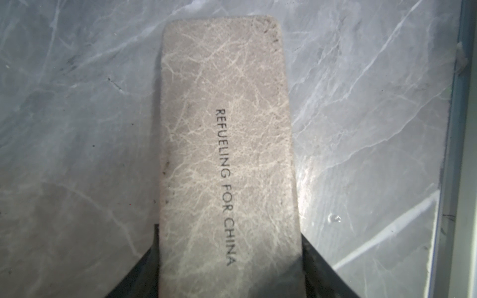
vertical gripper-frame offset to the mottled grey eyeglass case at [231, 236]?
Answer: up 17 mm
